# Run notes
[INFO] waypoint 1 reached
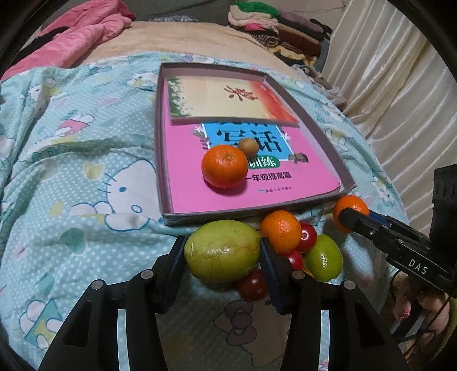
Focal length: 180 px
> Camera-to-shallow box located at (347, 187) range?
7.5 inches.
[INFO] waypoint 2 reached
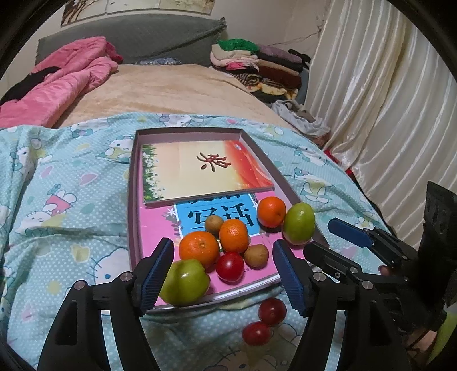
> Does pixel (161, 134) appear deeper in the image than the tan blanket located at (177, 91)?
No.
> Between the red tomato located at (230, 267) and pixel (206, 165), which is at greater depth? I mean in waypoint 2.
Pixel (206, 165).
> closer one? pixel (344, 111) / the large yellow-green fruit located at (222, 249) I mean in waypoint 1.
The large yellow-green fruit located at (222, 249).
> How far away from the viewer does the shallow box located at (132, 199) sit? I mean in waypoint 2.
7.6 inches.
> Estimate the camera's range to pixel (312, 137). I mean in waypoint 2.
46.4 inches.
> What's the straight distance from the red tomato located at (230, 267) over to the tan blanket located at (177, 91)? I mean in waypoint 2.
26.5 inches.
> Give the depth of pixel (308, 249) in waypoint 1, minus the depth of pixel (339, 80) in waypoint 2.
-37.4 inches.
